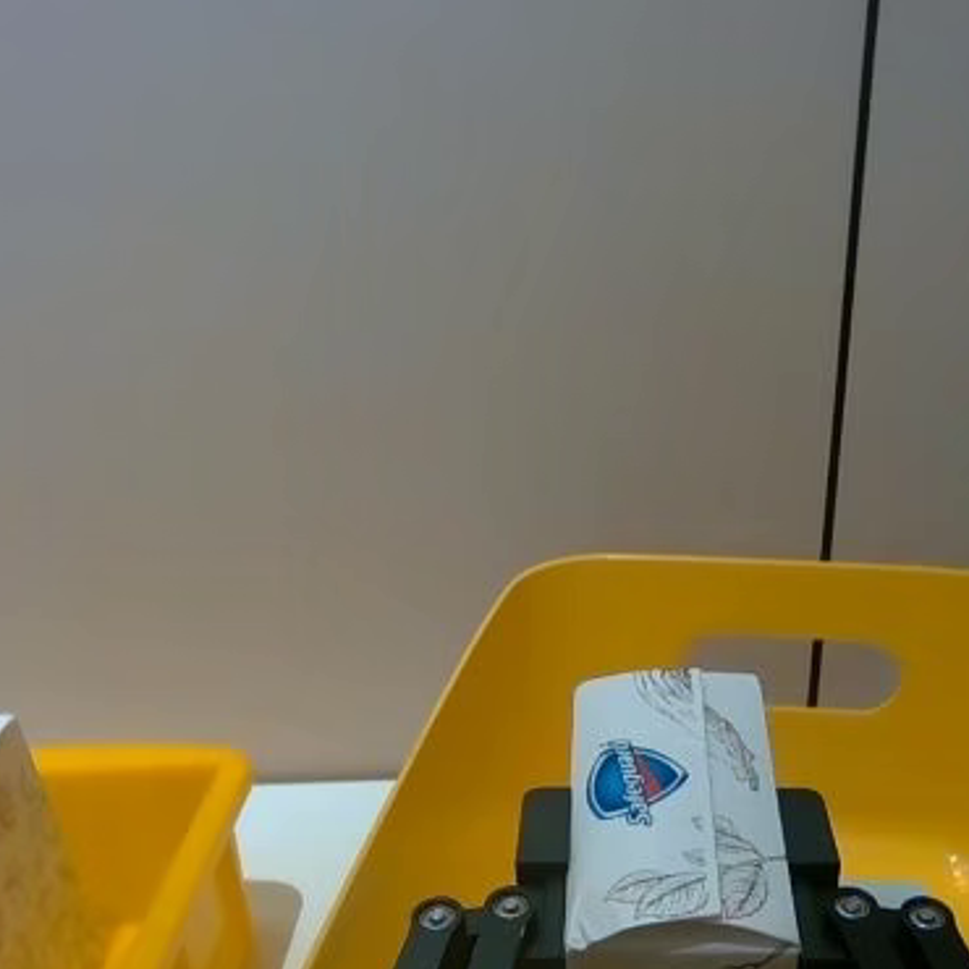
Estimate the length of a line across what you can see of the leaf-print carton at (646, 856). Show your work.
Real size ≈ 2.9 cm
Opposite edges: (572, 856), (784, 856)
Size in the image = 784 - 572 = 212 px
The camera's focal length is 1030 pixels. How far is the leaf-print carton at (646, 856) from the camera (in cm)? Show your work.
Distance = focal length × real size / size in the image = 1030 × 2.9 / 212 = 14.1 cm
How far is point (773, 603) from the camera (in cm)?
37.2
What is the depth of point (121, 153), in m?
0.338
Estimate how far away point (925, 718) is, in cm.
38.5
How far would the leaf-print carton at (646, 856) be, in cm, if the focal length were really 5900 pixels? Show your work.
Distance = focal length × real size / size in the image = 5900 × 2.9 / 212 = 80.7 cm
